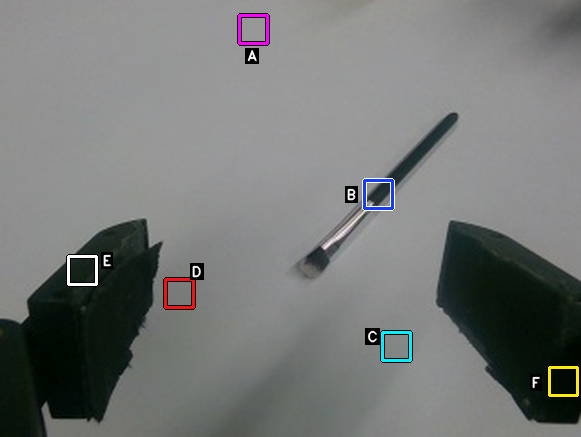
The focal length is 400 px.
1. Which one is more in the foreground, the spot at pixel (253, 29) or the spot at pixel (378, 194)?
The spot at pixel (378, 194).
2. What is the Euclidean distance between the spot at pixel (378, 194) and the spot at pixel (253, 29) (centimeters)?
~17.4 centimeters.
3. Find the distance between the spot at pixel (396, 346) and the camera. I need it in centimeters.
~17.9 centimeters.
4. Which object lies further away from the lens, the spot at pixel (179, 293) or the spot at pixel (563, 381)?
The spot at pixel (179, 293).
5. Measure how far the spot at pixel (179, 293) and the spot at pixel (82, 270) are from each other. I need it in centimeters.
~11.4 centimeters.
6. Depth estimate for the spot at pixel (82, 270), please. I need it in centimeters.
~6.9 centimeters.
